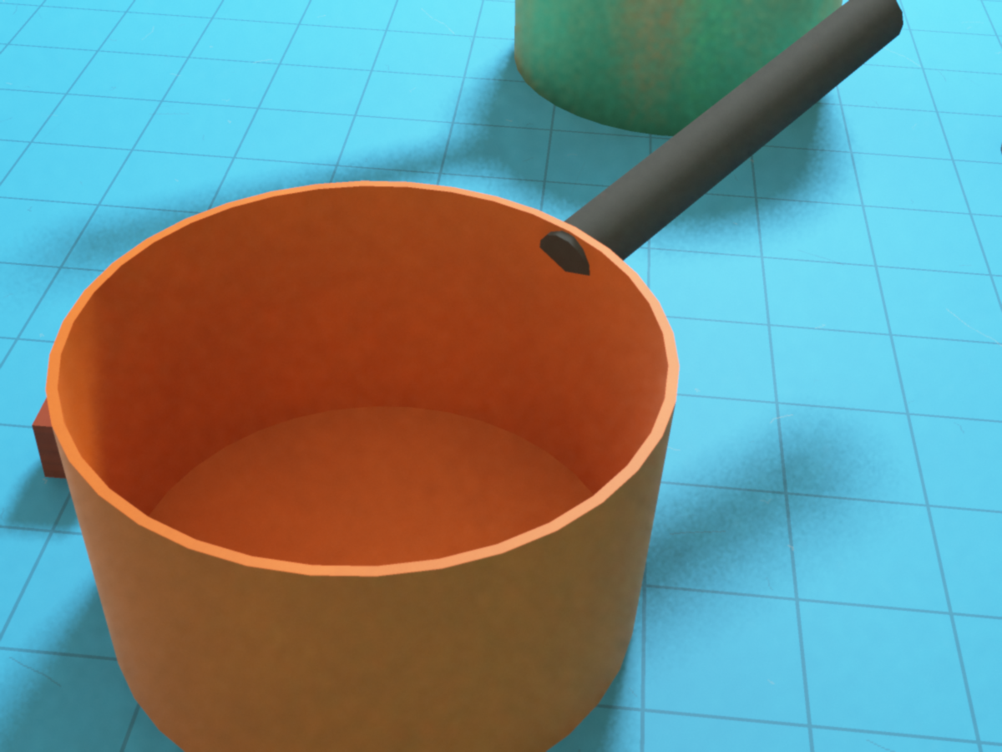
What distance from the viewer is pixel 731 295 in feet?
1.816

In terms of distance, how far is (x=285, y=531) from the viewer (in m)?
0.437

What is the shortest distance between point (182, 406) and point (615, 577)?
0.166m

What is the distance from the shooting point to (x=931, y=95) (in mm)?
696

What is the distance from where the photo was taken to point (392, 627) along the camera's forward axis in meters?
0.315

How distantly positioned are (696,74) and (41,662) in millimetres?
398

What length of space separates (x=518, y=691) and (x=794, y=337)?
0.771 ft

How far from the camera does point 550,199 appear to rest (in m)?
0.607

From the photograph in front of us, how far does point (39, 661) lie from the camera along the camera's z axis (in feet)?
1.307

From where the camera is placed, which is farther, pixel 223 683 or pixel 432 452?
pixel 432 452

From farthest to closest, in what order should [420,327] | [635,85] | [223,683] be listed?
[635,85], [420,327], [223,683]

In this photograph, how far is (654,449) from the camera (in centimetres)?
33.9

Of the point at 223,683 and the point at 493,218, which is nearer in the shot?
the point at 223,683

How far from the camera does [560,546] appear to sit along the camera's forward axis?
0.321m

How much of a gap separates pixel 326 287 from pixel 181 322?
0.051 m

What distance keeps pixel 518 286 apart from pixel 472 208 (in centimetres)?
3.0

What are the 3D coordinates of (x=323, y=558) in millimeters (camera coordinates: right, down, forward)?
(-57, 58, 428)

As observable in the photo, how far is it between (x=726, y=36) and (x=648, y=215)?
230 millimetres

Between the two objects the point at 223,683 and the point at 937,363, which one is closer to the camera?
the point at 223,683

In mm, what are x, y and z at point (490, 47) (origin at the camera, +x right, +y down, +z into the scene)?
(-6, -177, 723)

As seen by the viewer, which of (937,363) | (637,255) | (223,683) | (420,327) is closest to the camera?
(223,683)

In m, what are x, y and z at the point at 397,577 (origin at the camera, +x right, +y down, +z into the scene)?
(-0.024, 0.046, 0.304)

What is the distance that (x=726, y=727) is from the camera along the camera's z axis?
0.388m
